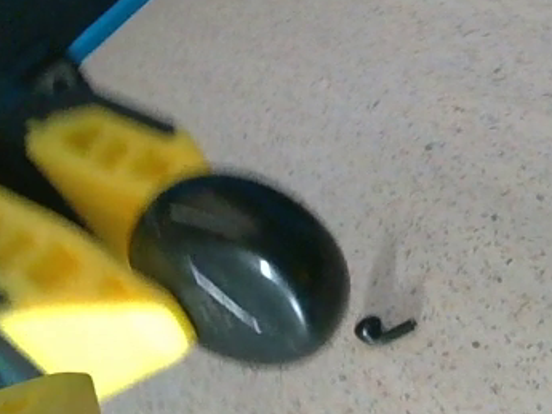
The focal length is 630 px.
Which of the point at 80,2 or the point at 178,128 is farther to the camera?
the point at 80,2

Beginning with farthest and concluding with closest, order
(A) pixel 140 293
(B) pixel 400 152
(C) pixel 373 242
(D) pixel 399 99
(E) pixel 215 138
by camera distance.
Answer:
(E) pixel 215 138
(D) pixel 399 99
(B) pixel 400 152
(C) pixel 373 242
(A) pixel 140 293

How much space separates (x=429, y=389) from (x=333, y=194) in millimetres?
147

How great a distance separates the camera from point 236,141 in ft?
1.604

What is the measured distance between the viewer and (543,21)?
1.339 ft

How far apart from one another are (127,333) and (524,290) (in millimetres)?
233

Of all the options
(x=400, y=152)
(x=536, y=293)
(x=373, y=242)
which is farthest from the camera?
(x=400, y=152)

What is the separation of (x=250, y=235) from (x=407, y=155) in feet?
0.961

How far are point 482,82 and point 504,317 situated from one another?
0.170 metres

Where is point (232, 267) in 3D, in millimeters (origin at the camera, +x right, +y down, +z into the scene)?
(-8, 12, 123)

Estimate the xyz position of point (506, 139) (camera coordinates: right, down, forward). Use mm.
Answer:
(138, -40, 366)

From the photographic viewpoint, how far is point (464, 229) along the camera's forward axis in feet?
1.131

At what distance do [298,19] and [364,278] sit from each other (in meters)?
0.287

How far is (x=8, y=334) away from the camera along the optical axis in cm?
13.6

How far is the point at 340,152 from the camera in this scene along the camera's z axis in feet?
1.401

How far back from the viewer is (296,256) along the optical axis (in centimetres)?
12.1

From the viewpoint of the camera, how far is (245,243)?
4.75 inches

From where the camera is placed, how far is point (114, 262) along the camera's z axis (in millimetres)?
137

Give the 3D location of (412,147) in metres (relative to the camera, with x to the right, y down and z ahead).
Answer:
(0.088, -0.038, 0.399)

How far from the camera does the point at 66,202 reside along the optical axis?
6.53 inches

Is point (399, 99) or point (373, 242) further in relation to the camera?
point (399, 99)

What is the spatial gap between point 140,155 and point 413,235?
0.233 metres

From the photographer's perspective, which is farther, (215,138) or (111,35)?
(111,35)
